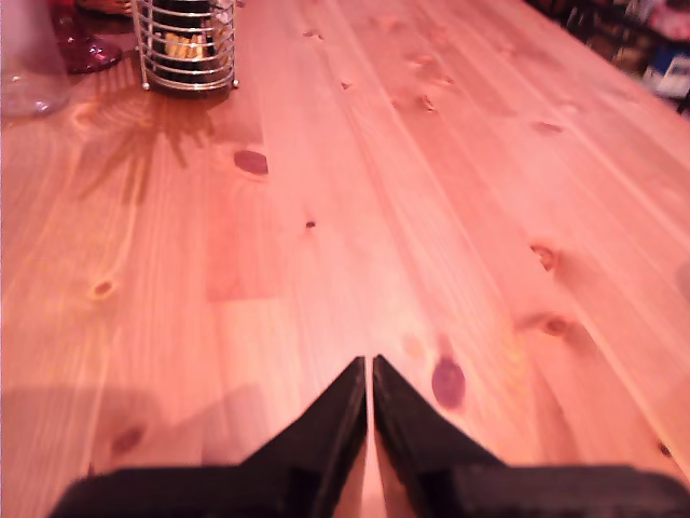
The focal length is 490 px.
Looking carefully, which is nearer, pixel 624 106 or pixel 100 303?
pixel 100 303

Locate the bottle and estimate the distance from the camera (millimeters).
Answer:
(27, 65), 398 millimeters

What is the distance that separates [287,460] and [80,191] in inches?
12.91

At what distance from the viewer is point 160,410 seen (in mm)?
234

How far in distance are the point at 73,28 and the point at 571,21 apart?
8.595ft

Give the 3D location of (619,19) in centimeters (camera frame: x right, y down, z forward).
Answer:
(118.8, -106.9, 213.7)

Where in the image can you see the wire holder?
(189, 49)

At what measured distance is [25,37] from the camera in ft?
1.266

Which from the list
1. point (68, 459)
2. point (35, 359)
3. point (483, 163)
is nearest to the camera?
point (68, 459)

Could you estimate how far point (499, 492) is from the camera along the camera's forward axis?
0.054 m

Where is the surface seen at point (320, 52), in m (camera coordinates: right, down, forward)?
(-0.033, -0.253, 0.585)

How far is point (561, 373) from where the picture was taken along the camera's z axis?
11.11 inches

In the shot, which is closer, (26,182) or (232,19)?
(26,182)

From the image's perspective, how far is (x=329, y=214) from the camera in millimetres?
362

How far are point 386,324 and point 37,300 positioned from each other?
0.196 meters

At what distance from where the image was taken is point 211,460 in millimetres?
220

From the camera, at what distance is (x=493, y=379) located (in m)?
0.273

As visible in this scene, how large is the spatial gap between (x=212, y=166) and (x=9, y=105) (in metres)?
0.179

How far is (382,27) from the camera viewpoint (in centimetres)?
67.6
